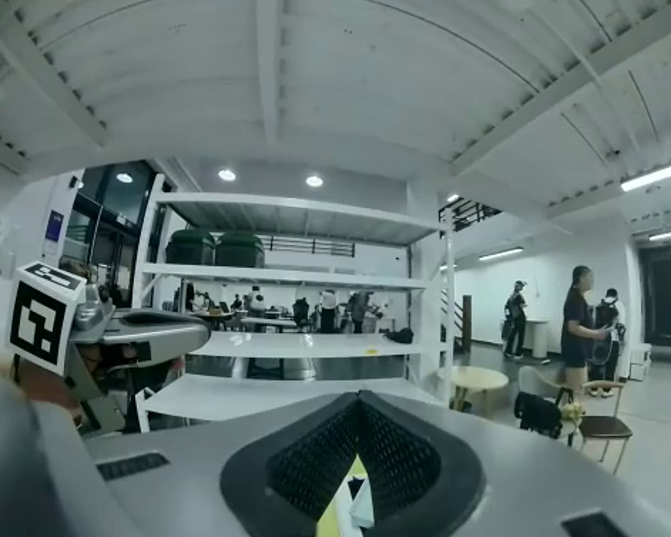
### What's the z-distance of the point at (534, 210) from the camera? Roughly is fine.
245 centimeters.

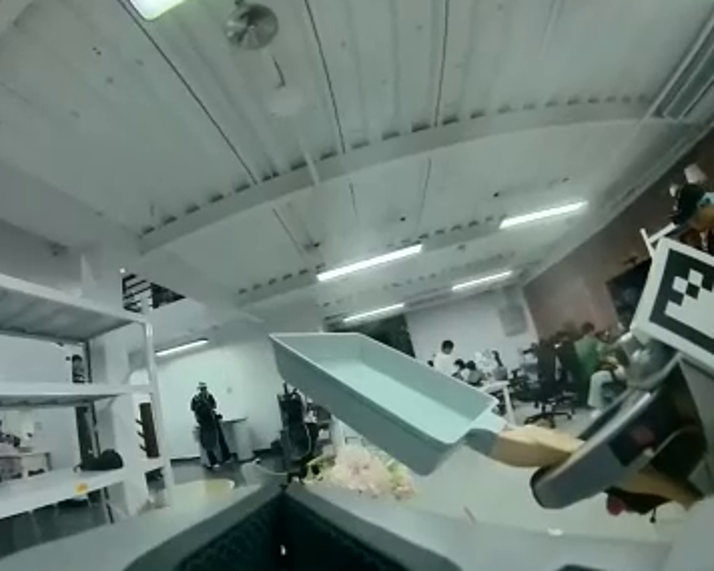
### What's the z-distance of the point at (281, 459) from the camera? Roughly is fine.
433 centimeters.

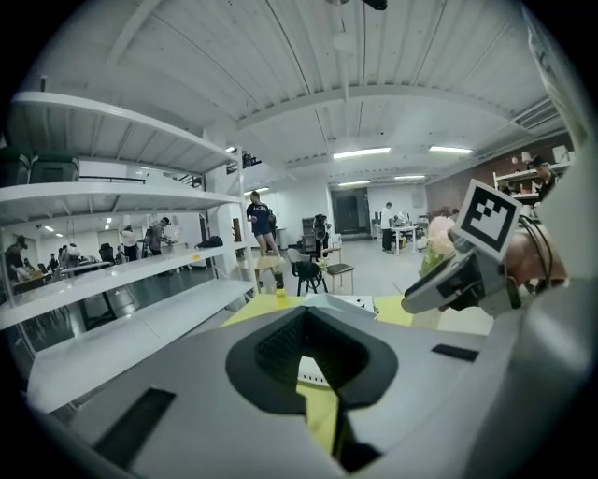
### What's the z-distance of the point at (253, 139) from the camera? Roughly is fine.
230 centimeters.

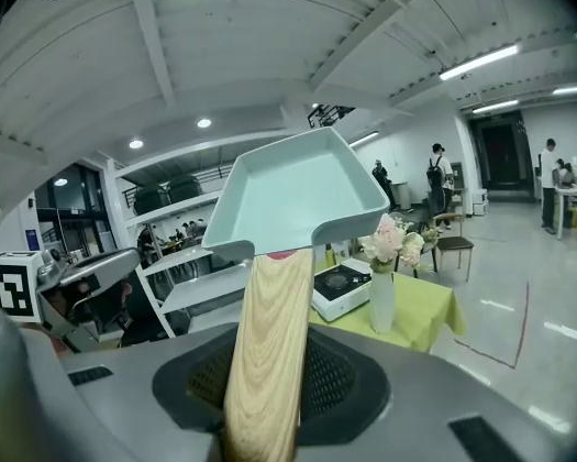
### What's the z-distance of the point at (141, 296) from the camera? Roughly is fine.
131 centimeters.

